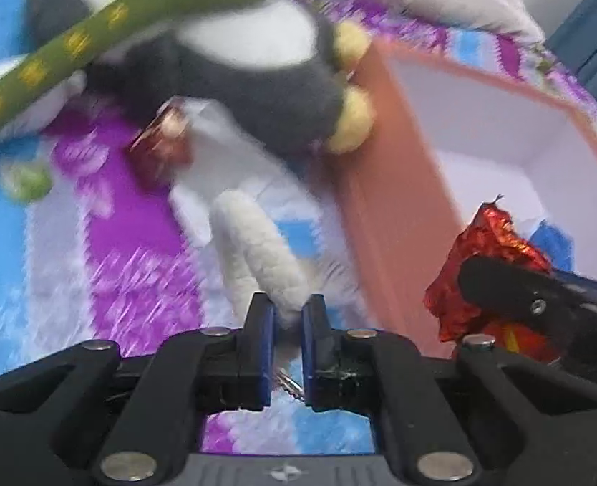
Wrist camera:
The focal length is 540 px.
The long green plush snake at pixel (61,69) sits 13 inches from the camera.
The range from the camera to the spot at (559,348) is 6 inches.
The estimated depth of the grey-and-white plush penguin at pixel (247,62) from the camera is 16 inches.
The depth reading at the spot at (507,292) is 7 inches.
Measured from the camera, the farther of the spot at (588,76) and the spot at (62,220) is the spot at (588,76).
